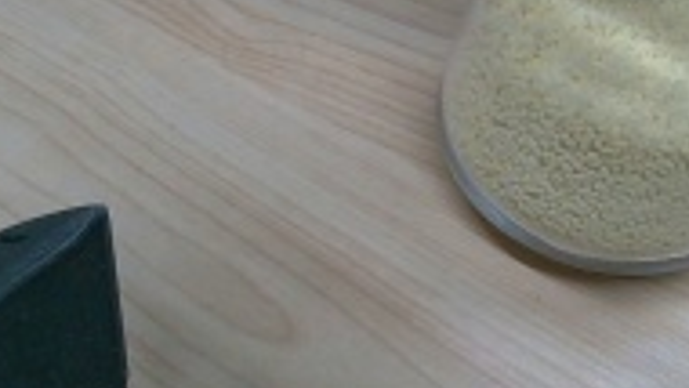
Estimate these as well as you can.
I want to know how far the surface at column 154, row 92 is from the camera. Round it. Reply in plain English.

The surface at column 154, row 92 appears at a camera distance of 13 cm.

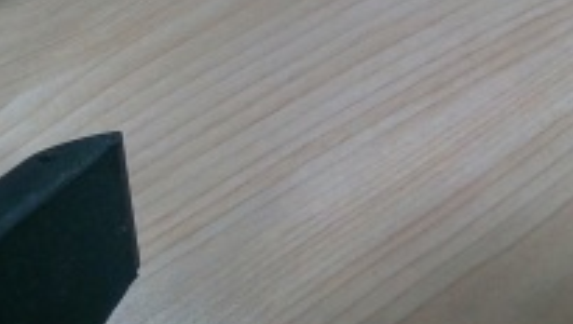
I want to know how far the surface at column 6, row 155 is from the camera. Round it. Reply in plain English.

The surface at column 6, row 155 appears at a camera distance of 11 cm.

